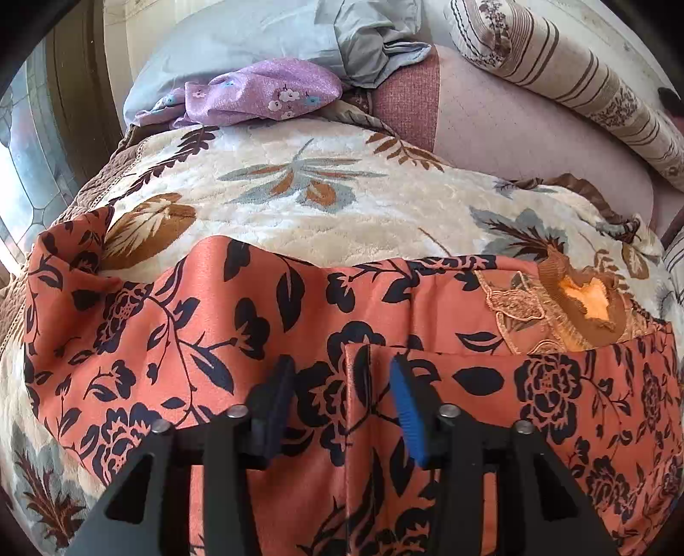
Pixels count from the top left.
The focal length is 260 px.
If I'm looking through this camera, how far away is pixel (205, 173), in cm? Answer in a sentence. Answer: Pixel (205, 173) is at a depth of 26.8 cm.
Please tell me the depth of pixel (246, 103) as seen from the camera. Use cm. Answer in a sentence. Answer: Pixel (246, 103) lies at roughly 25.9 cm from the camera.
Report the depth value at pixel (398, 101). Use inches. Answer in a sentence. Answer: The distance between the lens and pixel (398, 101) is 12.9 in.
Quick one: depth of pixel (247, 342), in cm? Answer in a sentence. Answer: The range from the camera to pixel (247, 342) is 11.2 cm.
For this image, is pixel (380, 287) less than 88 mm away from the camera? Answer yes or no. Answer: no
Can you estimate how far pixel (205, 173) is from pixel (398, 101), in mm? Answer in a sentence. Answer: In the real scene, pixel (398, 101) and pixel (205, 173) are separated by 292 mm, point to point.
